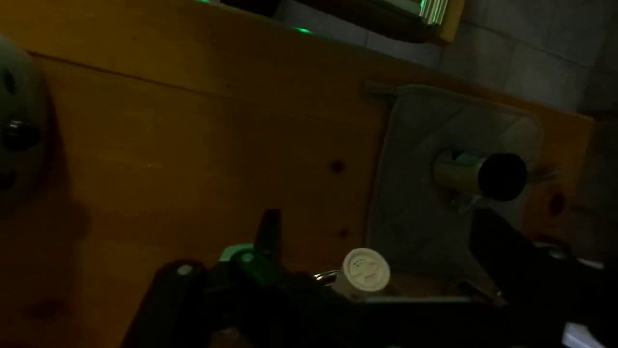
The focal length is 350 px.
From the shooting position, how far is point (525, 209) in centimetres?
45.2

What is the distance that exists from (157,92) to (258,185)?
127 mm

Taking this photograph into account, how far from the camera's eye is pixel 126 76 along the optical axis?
31.4cm

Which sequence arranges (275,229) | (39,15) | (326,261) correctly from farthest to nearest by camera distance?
(326,261), (39,15), (275,229)

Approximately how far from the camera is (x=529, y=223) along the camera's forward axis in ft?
1.50

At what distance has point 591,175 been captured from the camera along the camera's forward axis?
5.286 feet

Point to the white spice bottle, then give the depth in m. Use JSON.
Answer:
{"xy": [366, 269], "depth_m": 0.303}

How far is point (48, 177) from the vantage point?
1.019 ft

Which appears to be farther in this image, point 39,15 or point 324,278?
point 324,278

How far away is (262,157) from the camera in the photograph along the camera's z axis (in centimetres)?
35.7

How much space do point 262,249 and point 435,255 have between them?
1.130 feet

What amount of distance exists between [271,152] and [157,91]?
0.389 ft

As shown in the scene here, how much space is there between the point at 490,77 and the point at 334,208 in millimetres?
1374

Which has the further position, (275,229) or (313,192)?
(313,192)

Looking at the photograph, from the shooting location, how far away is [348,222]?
394 millimetres

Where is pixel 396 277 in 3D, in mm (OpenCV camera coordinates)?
(100, 119, 419)

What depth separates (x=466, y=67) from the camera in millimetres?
1427

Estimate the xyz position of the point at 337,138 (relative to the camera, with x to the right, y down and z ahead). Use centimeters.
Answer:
(2.7, -4.0, 37.5)
